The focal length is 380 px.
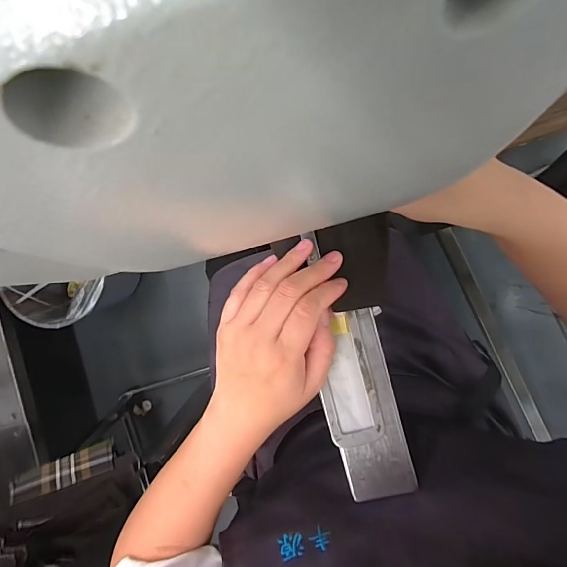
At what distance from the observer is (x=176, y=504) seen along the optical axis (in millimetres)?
309

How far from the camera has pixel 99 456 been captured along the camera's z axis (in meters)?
0.595

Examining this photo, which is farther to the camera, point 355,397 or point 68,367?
point 68,367

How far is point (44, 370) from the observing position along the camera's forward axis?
1146 mm

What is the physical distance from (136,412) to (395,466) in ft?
3.249

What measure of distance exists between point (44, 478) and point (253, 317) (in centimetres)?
56.9

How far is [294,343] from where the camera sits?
0.245 metres

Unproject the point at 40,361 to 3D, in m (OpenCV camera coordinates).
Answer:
(-0.728, 0.235, 1.133)

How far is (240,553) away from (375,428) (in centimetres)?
13.0

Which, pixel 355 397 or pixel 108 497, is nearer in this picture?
pixel 355 397

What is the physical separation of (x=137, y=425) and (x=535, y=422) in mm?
1041

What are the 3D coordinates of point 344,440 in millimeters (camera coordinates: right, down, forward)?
(46, 118, 290)

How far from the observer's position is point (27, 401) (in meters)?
0.898

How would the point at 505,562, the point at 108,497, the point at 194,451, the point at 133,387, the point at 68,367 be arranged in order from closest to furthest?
the point at 505,562
the point at 194,451
the point at 108,497
the point at 133,387
the point at 68,367

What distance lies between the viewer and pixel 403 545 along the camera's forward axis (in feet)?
0.847

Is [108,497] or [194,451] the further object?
[108,497]

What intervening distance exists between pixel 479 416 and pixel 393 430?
9.28 inches

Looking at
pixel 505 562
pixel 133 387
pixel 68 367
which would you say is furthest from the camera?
pixel 68 367

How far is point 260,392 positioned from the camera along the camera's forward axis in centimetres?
25.7

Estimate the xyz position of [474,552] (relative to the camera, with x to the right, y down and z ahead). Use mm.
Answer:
(118, 166, 239)

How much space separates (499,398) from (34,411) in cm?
98.2

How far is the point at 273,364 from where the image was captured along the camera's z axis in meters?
0.245

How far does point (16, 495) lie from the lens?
59.7 cm
